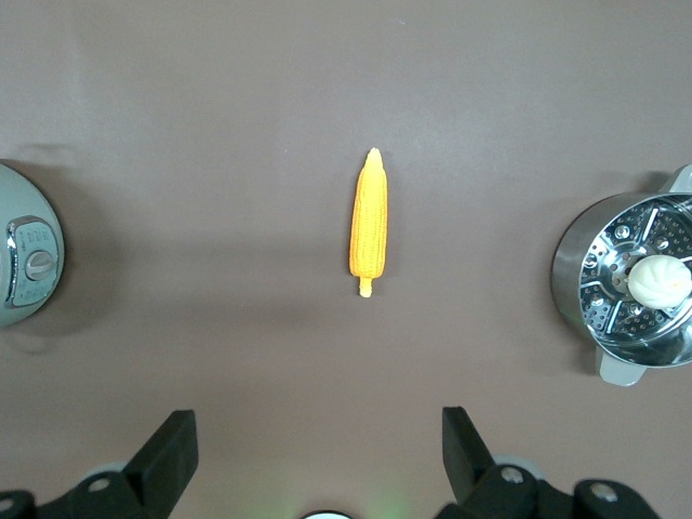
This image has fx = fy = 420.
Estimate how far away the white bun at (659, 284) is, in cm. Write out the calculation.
Actual span ≈ 7.6 cm
Edges: (659, 254), (659, 308)
Span in pixels = 308 - 254 = 54 px
Distance = focal length × actual span / span in pixels = 420 × 7.6 / 54 = 59.1 cm
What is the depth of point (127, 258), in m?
0.633
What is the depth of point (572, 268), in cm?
56.7
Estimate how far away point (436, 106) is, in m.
0.581
